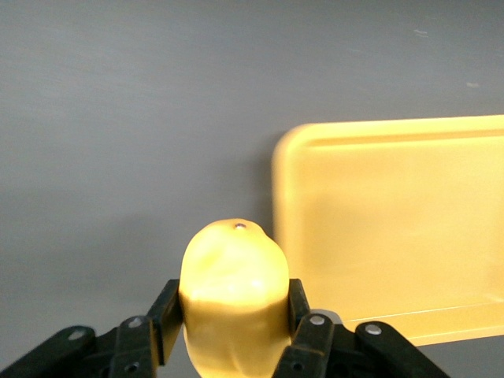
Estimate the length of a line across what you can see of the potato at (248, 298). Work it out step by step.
True size ~ 5.0 cm
Endpoints: (180, 300), (288, 297)
Apparent size = sqrt((288 - 180)**2 + (300 - 297)**2) = 108 px
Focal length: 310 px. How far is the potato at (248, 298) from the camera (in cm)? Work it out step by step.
Depth = focal length * true size / apparent size = 310 * 5.0 / 108 = 14.4 cm
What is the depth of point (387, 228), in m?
0.344
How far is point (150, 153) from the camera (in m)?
0.295
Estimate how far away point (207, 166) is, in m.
0.305
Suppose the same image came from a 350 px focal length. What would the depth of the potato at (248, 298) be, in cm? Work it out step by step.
Depth = focal length * true size / apparent size = 350 * 5.0 / 108 = 16.2 cm
